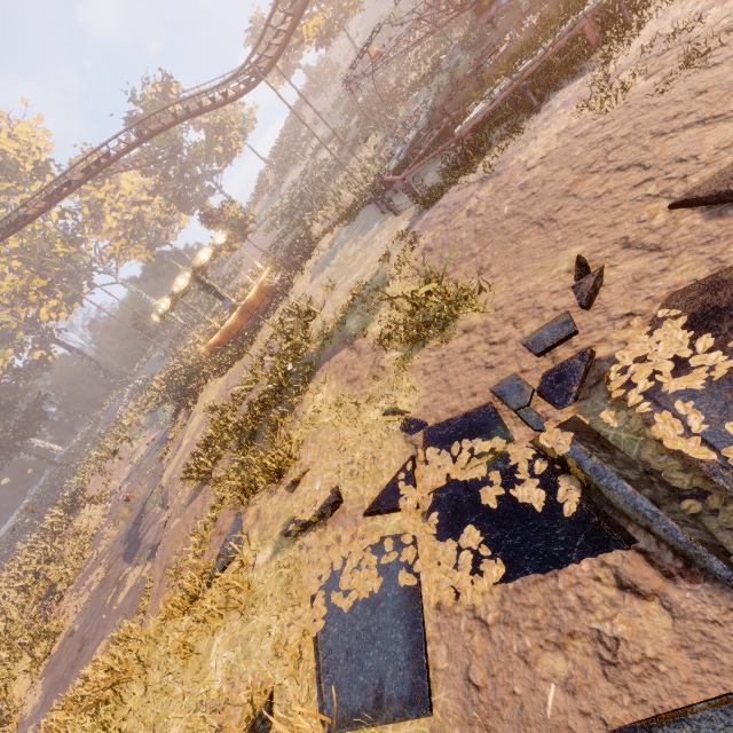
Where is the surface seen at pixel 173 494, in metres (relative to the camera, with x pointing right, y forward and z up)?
(-6.73, 12.78, -4.45)

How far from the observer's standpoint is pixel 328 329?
10367 millimetres

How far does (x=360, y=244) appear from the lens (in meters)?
15.3

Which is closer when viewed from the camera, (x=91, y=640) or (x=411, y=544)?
(x=411, y=544)

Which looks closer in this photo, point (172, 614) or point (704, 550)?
point (704, 550)

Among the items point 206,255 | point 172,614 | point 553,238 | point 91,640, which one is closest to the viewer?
point 553,238

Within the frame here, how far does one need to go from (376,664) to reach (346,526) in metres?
1.77

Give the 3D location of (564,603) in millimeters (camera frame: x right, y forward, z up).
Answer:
(1500, 2783, -1796)

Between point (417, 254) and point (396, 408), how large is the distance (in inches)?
190

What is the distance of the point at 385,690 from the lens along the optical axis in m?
3.34

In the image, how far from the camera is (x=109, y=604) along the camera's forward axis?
12.1 m

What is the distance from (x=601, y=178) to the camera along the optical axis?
18.2 feet

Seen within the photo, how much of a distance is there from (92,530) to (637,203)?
30.7 m

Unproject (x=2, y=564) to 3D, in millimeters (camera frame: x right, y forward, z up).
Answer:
(-43160, 43500, -23449)

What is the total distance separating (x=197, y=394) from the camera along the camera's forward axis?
20688 millimetres

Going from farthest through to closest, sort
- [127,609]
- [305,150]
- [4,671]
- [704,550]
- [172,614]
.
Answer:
[305,150], [4,671], [127,609], [172,614], [704,550]

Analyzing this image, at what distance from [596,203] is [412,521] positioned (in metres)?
5.25

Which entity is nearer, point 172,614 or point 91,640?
point 172,614

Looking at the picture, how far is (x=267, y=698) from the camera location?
13.7 feet

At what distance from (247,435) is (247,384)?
4.07 metres

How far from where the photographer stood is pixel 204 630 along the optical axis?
225 inches

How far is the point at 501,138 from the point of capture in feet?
30.6

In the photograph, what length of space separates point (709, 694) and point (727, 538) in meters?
0.89
